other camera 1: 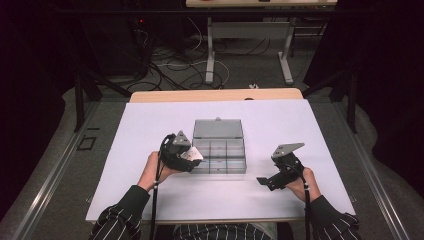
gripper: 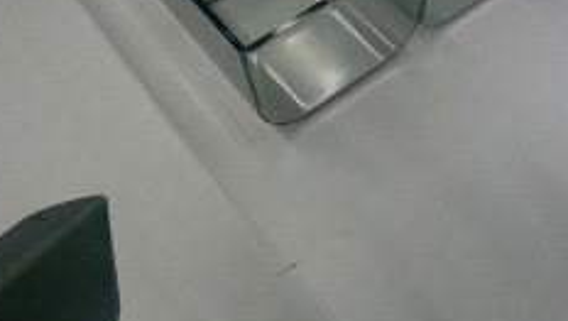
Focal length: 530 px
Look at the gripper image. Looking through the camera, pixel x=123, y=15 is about 19.9 centimeters away.
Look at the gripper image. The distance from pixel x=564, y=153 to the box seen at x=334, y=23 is 7.9 centimeters.
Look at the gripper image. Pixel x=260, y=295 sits 14.7 centimeters from the camera.
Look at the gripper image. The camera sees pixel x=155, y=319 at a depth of 14.8 centimeters.
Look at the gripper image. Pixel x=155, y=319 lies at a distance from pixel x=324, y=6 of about 9.5 centimeters.
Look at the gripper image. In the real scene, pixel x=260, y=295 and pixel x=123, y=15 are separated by 11.6 centimeters, point to point.
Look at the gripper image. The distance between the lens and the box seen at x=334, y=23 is 14.7 centimeters.
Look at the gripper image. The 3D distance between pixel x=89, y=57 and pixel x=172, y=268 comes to 8.5 centimeters.
